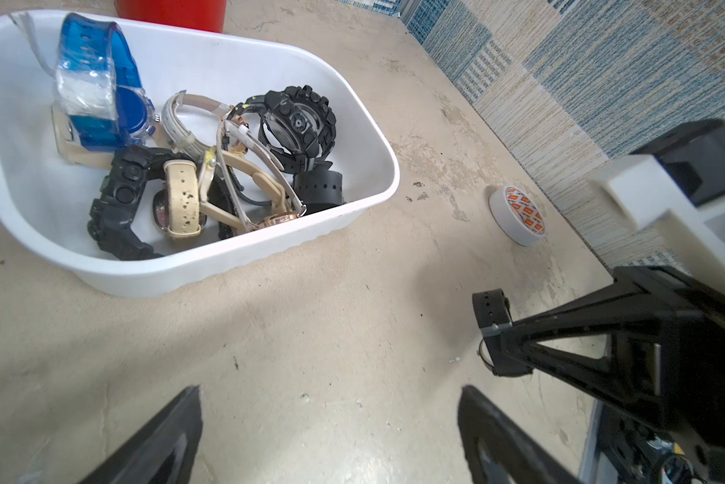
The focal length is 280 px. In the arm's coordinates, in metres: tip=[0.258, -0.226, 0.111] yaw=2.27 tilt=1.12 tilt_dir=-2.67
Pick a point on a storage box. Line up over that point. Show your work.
Storage box: at (19, 181)
Spot straight below the gripper: (265, 417)
Error right in the image ≈ -0.132 m
Error up in the image ≈ 0.076 m
Image right, in the arm's axes = (cos(yaw), sin(yaw)) = (cos(2.27), sin(2.27)) = (-0.644, 0.765)
Image up, in the arm's axes = (-sin(yaw), cos(yaw)) = (-0.765, -0.644)
Move = error right · image right + error up · image up = -0.132 · (-0.644, 0.765) + 0.076 · (-0.765, -0.644) = (0.027, -0.150) m
New position = tip + move = (0.258, -0.226) + (0.027, -0.150) = (0.285, -0.376) m
Distance to move = √(0.027² + (-0.150)²) = 0.152 m
Lined up before the move (within 0.02 m)? 0.152 ≥ 0.02, so no
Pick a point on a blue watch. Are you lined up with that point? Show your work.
Blue watch: at (107, 105)
Spot straight below the gripper: (265, 417)
Error right in the image ≈ -0.113 m
Error up in the image ≈ 0.119 m
Image right, in the arm's axes = (cos(yaw), sin(yaw)) = (cos(2.27), sin(2.27)) = (-0.644, 0.765)
Image up, in the arm's axes = (-sin(yaw), cos(yaw)) = (-0.765, -0.644)
Move = error right · image right + error up · image up = -0.113 · (-0.644, 0.765) + 0.119 · (-0.765, -0.644) = (-0.018, -0.163) m
New position = tip + move = (0.258, -0.226) + (-0.018, -0.163) = (0.240, -0.389) m
Distance to move = √((-0.018)² + (-0.163)²) = 0.164 m
Lined up (within 0.02 m)? 0.164 ≥ 0.02, so no
